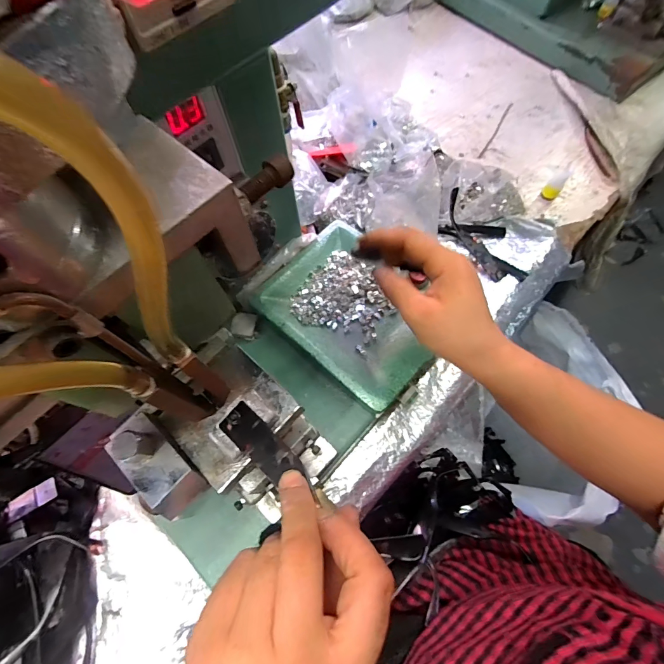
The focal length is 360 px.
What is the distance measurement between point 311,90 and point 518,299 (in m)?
0.540

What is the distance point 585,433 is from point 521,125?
693 mm

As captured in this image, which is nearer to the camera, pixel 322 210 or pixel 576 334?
pixel 322 210

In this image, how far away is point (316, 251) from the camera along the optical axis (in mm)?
445

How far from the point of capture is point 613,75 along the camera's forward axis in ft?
2.918

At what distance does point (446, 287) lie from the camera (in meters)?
0.281

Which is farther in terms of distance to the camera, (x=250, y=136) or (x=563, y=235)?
(x=563, y=235)

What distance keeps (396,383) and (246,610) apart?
0.248 metres

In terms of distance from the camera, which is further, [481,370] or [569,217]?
[569,217]

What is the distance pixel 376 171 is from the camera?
58.5 cm

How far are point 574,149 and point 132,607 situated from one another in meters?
1.037

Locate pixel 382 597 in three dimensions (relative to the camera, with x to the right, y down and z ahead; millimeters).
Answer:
(22, 113, 156)

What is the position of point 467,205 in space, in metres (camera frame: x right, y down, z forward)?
(0.216, -0.200, 0.580)

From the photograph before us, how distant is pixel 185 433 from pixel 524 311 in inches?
18.13

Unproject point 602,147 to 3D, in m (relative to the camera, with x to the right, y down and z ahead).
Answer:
(0.581, -0.397, 0.785)

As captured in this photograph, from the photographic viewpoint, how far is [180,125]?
23.3 centimetres

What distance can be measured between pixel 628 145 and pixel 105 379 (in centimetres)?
102.3

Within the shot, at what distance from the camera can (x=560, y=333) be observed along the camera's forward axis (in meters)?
0.772

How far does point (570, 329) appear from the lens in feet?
2.511

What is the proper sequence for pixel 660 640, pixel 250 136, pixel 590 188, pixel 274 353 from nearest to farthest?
pixel 660 640
pixel 250 136
pixel 274 353
pixel 590 188

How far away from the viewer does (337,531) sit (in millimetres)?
177

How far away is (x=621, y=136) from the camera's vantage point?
2.536 ft

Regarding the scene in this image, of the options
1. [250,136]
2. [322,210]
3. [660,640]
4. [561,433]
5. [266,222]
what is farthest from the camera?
[322,210]
